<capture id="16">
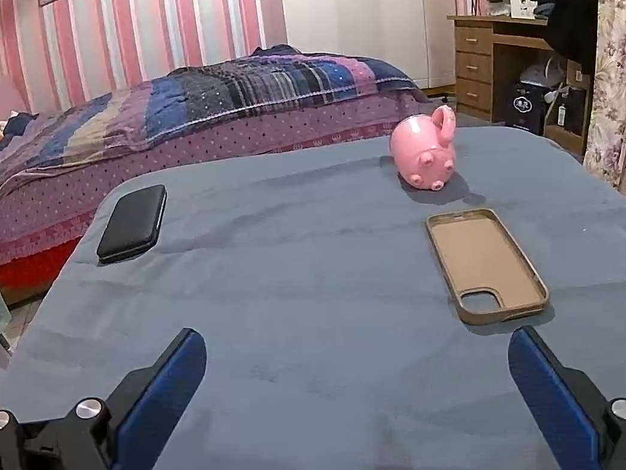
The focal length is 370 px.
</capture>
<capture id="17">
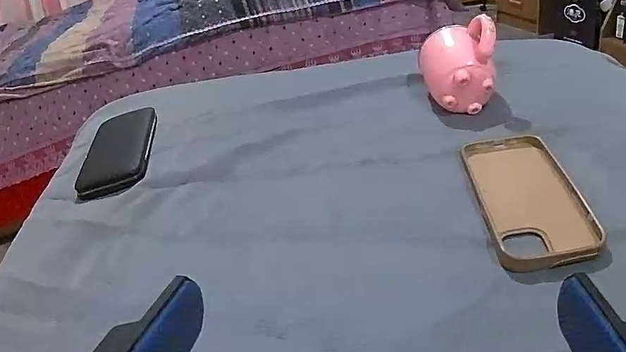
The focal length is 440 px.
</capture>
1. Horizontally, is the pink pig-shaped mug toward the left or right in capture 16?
Right.
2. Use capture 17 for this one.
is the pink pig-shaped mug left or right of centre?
Right.
